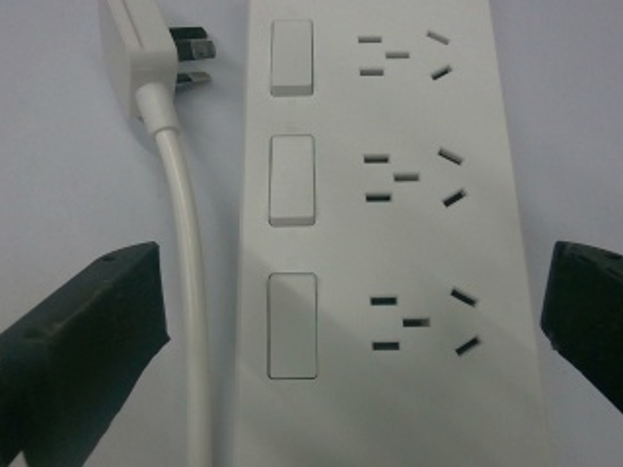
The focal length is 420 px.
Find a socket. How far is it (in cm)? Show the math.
Location: (409, 392)
Edge pixels: (242, 233), (520, 233)
Size in the image = 520 - 242 = 278 px
Real size ≈ 8.4 cm
Distance from the camera = focal length × real size / size in the image = 420 × 8.4 / 278 = 12.7 cm
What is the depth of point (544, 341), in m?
0.139
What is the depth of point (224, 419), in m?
0.139
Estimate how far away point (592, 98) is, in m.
0.164
